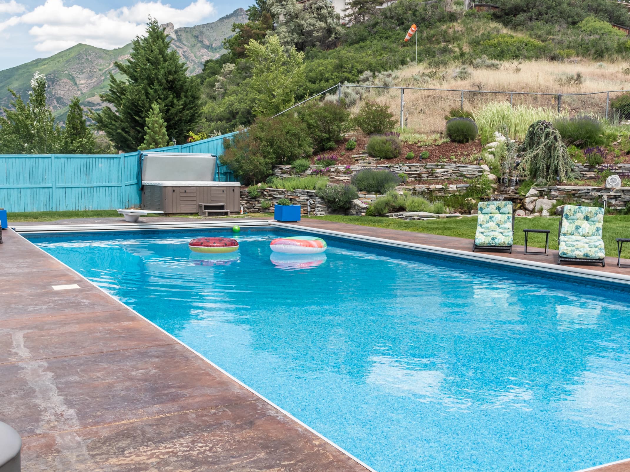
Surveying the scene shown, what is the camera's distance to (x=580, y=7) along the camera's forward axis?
44487 mm

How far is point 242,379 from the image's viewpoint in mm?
5115

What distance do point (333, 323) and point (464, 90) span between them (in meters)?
15.0

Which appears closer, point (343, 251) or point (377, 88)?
point (343, 251)

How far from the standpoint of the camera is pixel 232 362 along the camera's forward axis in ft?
18.0

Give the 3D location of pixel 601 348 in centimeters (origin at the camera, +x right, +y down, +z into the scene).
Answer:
(269, 106, 604)

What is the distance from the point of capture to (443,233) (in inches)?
511

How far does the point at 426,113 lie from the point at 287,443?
60.1ft

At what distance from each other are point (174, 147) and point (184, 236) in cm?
605

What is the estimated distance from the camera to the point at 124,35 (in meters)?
36.2

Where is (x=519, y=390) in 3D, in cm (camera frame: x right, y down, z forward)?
(155, 118, 486)

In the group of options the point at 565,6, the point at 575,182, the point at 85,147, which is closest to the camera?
the point at 575,182

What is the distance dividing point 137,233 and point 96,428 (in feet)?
39.6

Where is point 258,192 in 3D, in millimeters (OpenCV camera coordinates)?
(-1667, -1250, 18875)

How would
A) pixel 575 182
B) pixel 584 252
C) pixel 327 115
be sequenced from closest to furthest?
pixel 584 252 < pixel 575 182 < pixel 327 115

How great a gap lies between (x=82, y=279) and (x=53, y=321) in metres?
2.20

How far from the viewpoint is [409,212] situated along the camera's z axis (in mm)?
15476

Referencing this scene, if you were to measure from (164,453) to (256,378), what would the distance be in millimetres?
2285

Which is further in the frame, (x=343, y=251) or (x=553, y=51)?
(x=553, y=51)

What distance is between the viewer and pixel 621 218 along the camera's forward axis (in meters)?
14.0

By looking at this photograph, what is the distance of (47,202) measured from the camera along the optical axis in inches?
733

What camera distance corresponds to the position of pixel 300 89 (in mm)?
29517

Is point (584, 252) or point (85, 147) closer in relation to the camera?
point (584, 252)
